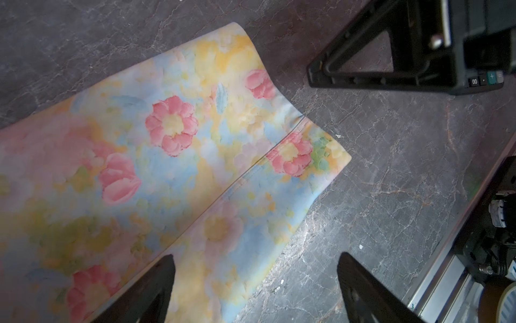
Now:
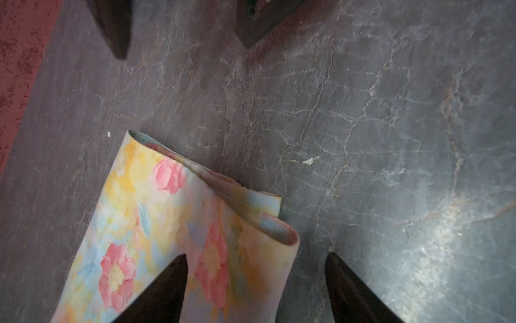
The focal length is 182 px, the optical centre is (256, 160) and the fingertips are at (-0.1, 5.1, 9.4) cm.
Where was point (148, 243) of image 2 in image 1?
[219, 117]
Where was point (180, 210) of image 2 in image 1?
[259, 112]
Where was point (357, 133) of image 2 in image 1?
[362, 137]
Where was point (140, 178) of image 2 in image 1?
[236, 67]
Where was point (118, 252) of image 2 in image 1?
[183, 107]
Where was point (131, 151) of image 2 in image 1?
[242, 43]
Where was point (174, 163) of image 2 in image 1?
[268, 79]
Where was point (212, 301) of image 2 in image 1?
[284, 172]
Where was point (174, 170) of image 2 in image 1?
[265, 83]
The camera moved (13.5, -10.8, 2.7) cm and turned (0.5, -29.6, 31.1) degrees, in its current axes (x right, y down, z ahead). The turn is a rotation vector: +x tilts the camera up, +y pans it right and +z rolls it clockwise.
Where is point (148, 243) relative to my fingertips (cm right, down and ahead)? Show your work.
In image 1: (219, 117)
Lens distortion: small
Without the rotation = (219, 117) rotated by (-0.5, 29.6, -31.1) degrees = (294, 119)
Parallax in x = 294 − 148 = 146 px
Pixels from centre = 294 − 256 = 38 px
Depth = (focal length × move right − pixels from centre × move ahead) ÷ parallax = (182 × 13.5 − 38 × 2.7) ÷ 146 = (2457 − 102.6) ÷ 146 = 2354.4 ÷ 146 = 16.1 cm
Right of the camera ≈ -9.5 cm
Down from the camera ≈ 6.9 cm
Offset = (right, down, depth) − fingertips = (-9.5, 6.9, 16.1) − (-0.1, 5.1, 9.4) = (-9.4, 1.8, 6.7) cm
Between the fingers? no
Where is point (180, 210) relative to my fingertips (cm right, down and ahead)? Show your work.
In image 1: (259, 112)
Lens distortion: small
Without the rotation = (259, 112) rotated by (-0.5, 29.6, -31.1) degrees = (327, 87)
Parallax in x = 327 − 180 = 147 px
Pixels from centre = 327 − 256 = 71 px
Depth = (focal length × move right − pixels from centre × move ahead) ÷ parallax = (182 × 13.5 − 71 × 2.7) ÷ 147 = (2457 − 191.7) ÷ 147 = 2265.3 ÷ 147 = 15.4 cm
Right of the camera ≈ -6.4 cm
Down from the camera ≈ 4.0 cm
Offset = (right, down, depth) − fingertips = (-6.4, 4.0, 15.4) − (-0.1, 5.1, 9.4) = (-6.3, -1.1, 6.0) cm
Between the fingers? no
